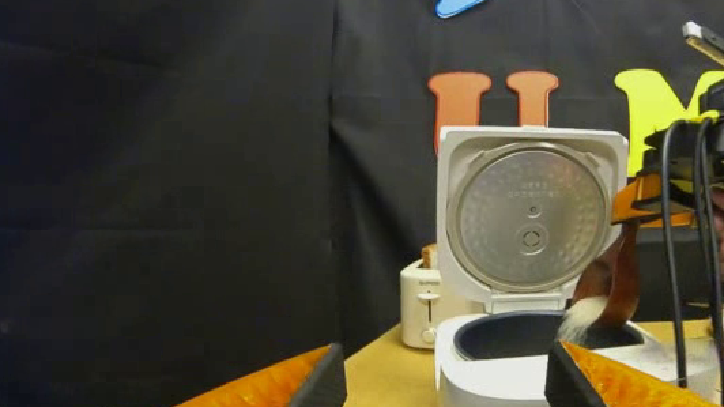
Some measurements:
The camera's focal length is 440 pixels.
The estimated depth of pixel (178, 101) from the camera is 78 cm.
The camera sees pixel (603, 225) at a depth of 46 cm.
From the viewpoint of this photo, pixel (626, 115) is 83 cm away.
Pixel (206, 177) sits 84 cm from the camera.
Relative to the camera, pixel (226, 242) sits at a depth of 88 cm.
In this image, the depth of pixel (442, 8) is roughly 99 cm.
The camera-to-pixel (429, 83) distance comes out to 101 cm.
